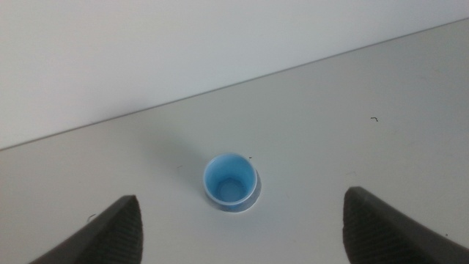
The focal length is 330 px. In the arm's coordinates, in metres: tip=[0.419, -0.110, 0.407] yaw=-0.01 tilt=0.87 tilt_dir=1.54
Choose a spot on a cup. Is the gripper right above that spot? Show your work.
Cup: at (231, 180)
Going straight down, the gripper lands: below the image
Offset right in the image: about -0.005 m
Offset up in the image: about 0.144 m
Image right, in the arm's axes = (cos(yaw), sin(yaw)) = (cos(-0.01), sin(-0.01)) = (1.000, -0.010)
Image up, in the arm's axes = (-sin(yaw), cos(yaw)) = (0.010, 1.000)
Move = offset right * image right + offset up * image up = -0.005 * (1.000, -0.010) + 0.144 * (0.010, 1.000) = (-0.004, 0.144) m
Goal = tip + move = (0.419, -0.110) + (-0.004, 0.144) = (0.415, 0.034) m
Length of the move = sqrt((-0.004)^2 + 0.144^2) = 0.144 m
Lined up (within 0.02 m)? 0.144 >= 0.02, so no
